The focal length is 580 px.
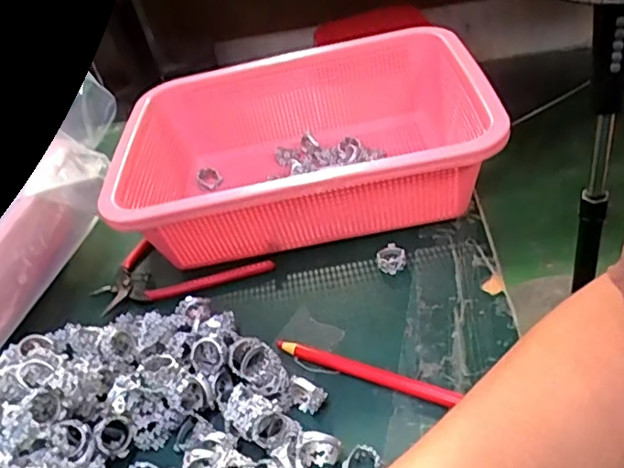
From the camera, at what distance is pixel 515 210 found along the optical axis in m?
1.481

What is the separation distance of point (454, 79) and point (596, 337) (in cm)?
26.4

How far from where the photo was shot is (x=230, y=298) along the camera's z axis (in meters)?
0.445

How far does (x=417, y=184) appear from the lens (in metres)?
0.412

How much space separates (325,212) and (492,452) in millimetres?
227

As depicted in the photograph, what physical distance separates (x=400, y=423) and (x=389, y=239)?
0.494 ft

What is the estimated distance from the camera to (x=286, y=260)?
0.463 metres

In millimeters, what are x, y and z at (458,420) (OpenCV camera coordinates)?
(67, 86, 268)

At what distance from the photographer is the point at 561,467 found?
0.248m

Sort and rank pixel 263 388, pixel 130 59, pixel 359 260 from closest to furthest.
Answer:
pixel 263 388 → pixel 359 260 → pixel 130 59

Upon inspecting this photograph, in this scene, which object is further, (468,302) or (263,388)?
(468,302)

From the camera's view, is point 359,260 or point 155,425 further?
point 359,260

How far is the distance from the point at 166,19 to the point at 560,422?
1949mm

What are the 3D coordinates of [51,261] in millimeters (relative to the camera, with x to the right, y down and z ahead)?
(-199, 21, 446)

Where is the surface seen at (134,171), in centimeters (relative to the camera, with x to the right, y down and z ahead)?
(-14.5, -5.1, 47.5)

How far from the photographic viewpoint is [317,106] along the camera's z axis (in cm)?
61.4

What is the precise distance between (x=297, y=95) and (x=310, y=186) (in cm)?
23.4

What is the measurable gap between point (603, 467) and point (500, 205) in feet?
4.261

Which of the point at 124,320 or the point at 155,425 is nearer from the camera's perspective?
the point at 155,425

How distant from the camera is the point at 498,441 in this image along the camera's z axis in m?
0.250

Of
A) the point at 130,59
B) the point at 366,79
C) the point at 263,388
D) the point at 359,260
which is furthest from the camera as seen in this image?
the point at 130,59

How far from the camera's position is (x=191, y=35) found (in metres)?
1.967

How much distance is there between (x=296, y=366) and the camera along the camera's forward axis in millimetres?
389
